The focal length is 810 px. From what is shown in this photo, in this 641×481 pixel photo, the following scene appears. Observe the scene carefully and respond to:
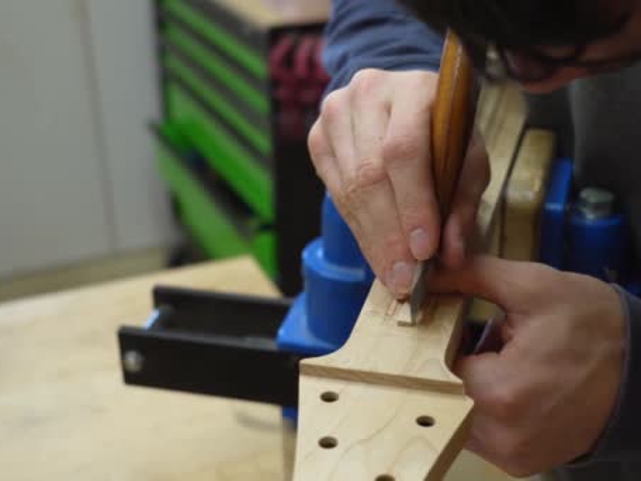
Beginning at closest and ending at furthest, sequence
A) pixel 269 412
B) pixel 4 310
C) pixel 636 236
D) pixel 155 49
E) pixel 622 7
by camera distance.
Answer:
pixel 622 7
pixel 636 236
pixel 269 412
pixel 4 310
pixel 155 49

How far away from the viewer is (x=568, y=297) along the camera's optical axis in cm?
45

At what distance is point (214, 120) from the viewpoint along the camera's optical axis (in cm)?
173

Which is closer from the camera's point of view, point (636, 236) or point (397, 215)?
point (397, 215)

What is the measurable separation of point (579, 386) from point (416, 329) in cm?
10

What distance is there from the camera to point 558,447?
1.47 ft

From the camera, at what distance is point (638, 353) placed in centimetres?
44

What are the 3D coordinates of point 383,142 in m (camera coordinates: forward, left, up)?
(0.55, -0.04, 0.07)

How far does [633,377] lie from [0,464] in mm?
589

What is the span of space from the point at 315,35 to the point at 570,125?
750 millimetres

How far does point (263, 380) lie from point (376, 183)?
0.20 m

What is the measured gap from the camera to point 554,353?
0.44m

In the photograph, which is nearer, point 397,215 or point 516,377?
point 516,377

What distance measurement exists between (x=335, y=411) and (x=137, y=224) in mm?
1825

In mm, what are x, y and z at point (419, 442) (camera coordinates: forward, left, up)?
(405, -49, -101)

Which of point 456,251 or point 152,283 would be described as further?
point 152,283

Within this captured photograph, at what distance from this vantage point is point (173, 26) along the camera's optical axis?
185 centimetres

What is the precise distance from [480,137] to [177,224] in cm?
171

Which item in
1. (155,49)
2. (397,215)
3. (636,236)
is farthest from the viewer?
(155,49)

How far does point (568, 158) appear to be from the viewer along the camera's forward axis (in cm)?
75

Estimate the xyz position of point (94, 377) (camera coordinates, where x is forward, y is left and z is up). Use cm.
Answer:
(88, 24, -15)

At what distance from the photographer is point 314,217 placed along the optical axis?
1.54 metres

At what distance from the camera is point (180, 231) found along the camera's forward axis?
2.26 m
